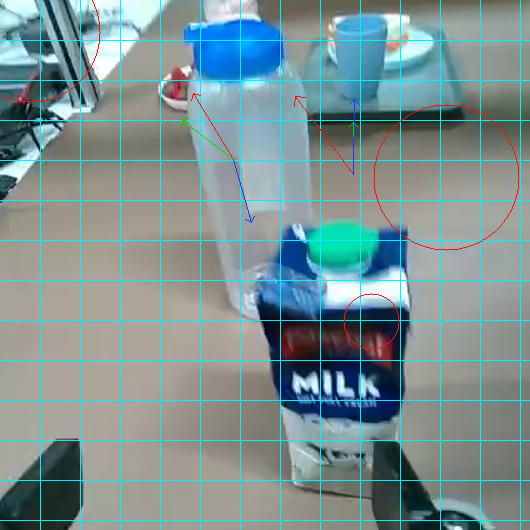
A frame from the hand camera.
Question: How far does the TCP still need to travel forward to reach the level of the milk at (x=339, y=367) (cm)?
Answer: It's 10.7 cm.

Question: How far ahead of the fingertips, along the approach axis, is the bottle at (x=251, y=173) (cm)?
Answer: About 24.1 cm.

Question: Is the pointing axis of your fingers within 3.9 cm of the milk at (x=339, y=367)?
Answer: no

